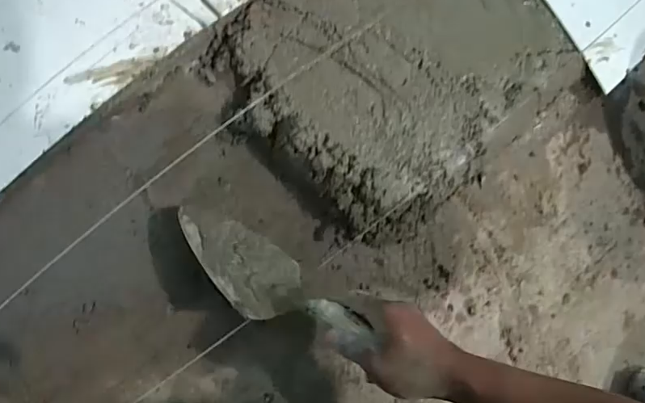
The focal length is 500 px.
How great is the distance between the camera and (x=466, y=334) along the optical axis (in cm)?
61.8

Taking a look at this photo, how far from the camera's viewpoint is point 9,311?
1.732ft

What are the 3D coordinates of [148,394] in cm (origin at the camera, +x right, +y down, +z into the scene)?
(-20.7, 23.4, 54.9)

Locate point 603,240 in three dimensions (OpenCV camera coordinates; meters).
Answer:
(0.423, 0.040, 0.656)

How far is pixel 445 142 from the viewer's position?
1.914 feet

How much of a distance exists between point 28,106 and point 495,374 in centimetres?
56.4

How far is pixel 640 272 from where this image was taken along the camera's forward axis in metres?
0.662

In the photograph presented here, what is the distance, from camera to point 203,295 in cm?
57.9

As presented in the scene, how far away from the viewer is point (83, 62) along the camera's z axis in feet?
1.688

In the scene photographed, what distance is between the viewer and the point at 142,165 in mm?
575

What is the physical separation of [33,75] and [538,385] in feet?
2.010

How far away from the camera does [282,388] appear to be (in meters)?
0.585

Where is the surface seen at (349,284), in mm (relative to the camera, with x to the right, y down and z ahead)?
(33, 99, 598)

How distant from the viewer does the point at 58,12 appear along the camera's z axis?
515 millimetres
